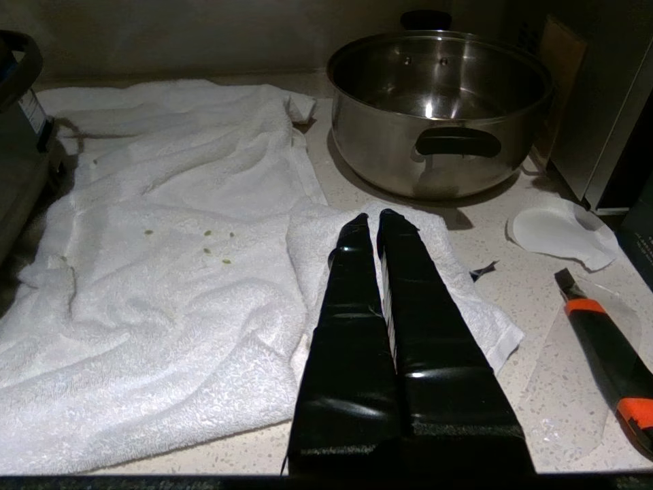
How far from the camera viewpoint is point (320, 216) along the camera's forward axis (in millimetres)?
429

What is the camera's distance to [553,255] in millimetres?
436

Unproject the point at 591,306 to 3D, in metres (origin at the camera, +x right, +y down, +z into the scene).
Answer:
(0.232, 0.054, 0.375)

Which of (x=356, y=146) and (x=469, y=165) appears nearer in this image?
(x=469, y=165)

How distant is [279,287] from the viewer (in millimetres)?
405

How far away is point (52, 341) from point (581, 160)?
0.53 m

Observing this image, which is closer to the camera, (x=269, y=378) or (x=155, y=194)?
(x=269, y=378)

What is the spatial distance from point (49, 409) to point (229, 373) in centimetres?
12.9

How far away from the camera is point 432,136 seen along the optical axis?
38.1cm

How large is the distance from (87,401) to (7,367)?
0.257ft

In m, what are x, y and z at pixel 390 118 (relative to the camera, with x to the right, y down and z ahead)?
(0.063, -0.124, 0.434)

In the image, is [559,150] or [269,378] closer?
[269,378]

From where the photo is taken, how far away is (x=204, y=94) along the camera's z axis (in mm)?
656

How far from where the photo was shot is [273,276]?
41.8 centimetres

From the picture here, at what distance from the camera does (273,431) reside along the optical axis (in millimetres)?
320

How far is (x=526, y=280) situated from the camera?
0.41 metres

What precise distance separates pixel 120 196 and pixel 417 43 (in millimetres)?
422

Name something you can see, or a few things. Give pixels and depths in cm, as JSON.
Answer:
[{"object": "towel", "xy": [180, 271], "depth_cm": 42.5}]
